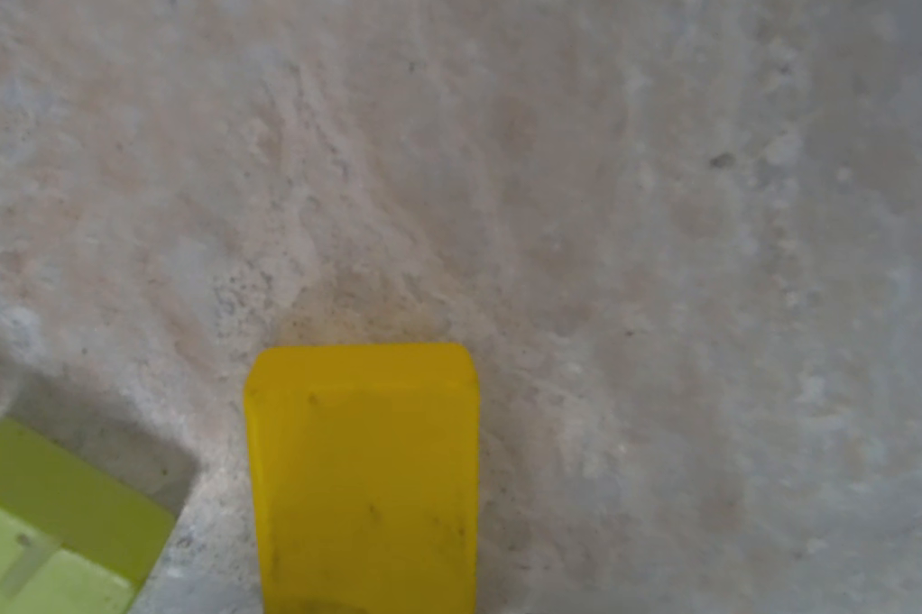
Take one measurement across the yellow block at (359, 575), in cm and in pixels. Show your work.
Physical size ≈ 2.8 cm
Edge pixels: (261, 575), (475, 575)
Apparent size = 475 - 261 = 214 px
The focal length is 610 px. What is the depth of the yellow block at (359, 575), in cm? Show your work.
Depth = focal length × physical size / apparent size = 610 × 2.8 / 214 = 8.0 cm
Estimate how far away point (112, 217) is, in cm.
8.4
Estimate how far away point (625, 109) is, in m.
0.08
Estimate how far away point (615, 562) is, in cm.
10.0
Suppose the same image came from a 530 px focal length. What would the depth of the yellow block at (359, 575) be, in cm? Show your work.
Depth = focal length × physical size / apparent size = 530 × 2.8 / 214 = 6.9 cm
